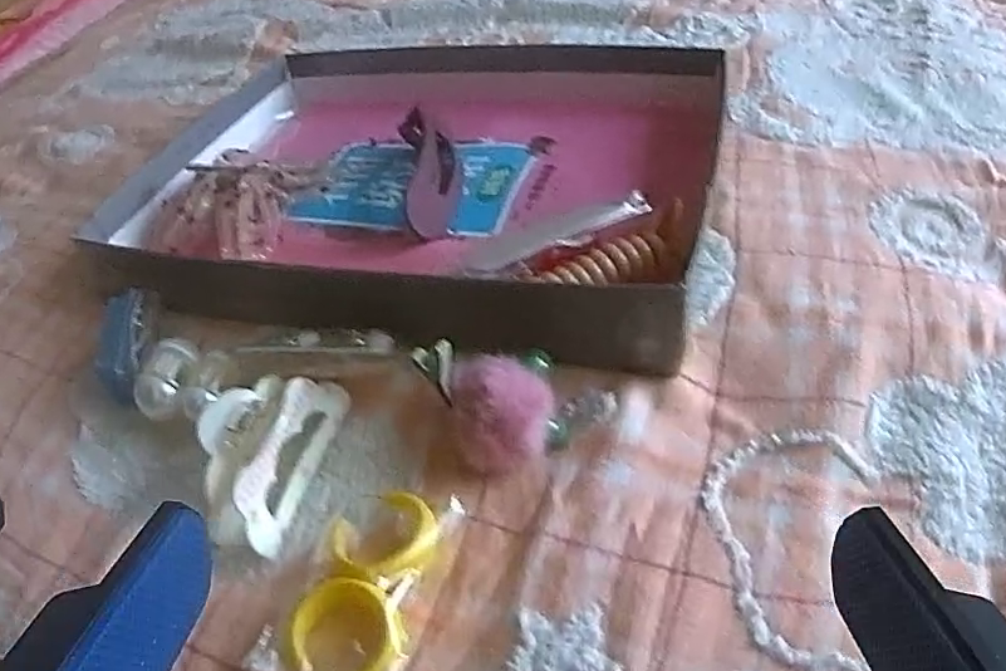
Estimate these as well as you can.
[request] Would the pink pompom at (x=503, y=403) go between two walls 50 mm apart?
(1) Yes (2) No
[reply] 1
